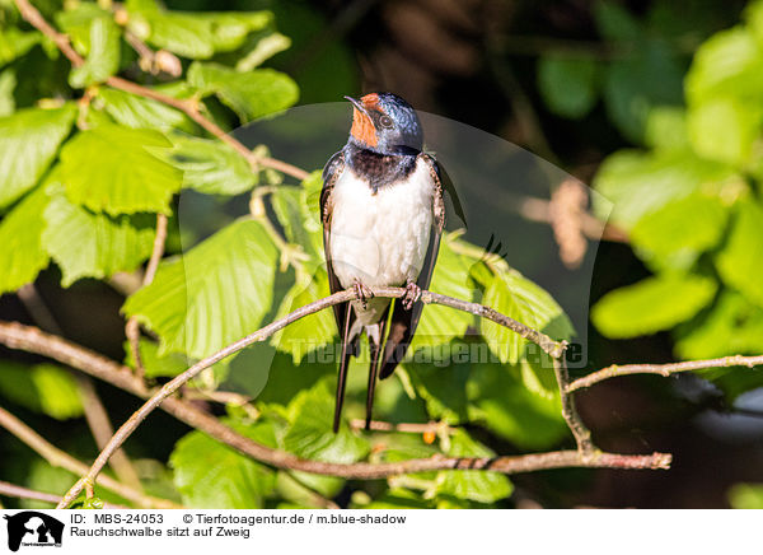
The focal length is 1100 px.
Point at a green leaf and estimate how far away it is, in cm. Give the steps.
Location: (210, 292)
Endpoints: (154, 331), (272, 245)
Apparent size = √((272 - 154)² + (331 - 245)²) = 146 px
Physical size ≈ 6.6 cm
Distance = focal length × physical size / apparent size = 1100 × 6.6 / 146 = 49.7 cm
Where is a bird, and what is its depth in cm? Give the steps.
Location: (379, 232)
Endpoints: (369, 428), (389, 94)
Apparent size = √((389 - 369)² + (428 - 94)²) = 335 px
Physical size ≈ 13.7 cm
Distance = focal length × physical size / apparent size = 1100 × 13.7 / 335 = 45.0 cm
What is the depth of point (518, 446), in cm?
58.8
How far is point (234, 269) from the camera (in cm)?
49.6
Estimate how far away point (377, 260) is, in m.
0.46
